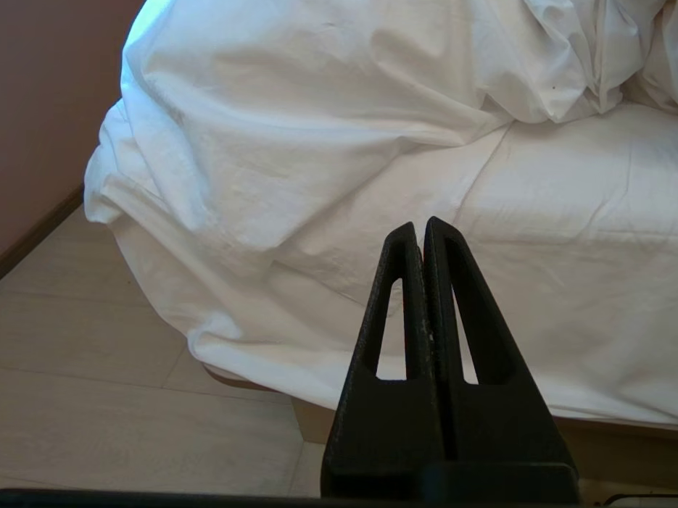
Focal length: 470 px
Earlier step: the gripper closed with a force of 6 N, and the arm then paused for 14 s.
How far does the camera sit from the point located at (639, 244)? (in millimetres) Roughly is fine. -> 370
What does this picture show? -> A black two-fingered gripper is held over a bed with rumpled white bedding, with a pale floor and a wall at the left.
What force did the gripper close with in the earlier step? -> The gripper closed with a force of 6 N.
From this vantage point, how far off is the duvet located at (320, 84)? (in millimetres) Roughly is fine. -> 394
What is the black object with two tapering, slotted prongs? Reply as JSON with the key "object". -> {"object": "gripper"}
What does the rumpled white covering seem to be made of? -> Fabric, perhaps cotton
